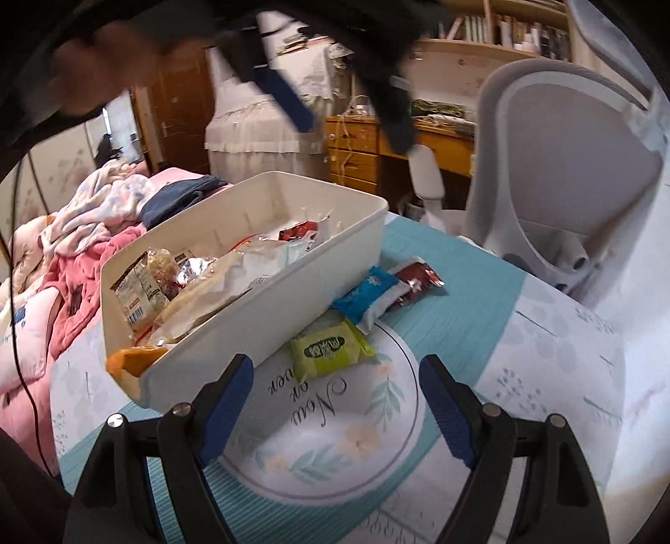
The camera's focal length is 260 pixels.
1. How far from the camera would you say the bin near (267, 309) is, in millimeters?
Around 197mm.
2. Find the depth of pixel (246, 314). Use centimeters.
Around 18.0cm.
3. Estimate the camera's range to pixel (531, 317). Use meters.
Around 0.242m.
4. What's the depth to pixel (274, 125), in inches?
Around 50.7in.
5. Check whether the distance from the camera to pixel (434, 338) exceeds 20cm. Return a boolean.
True
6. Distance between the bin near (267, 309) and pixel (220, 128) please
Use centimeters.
Around 227.0cm.
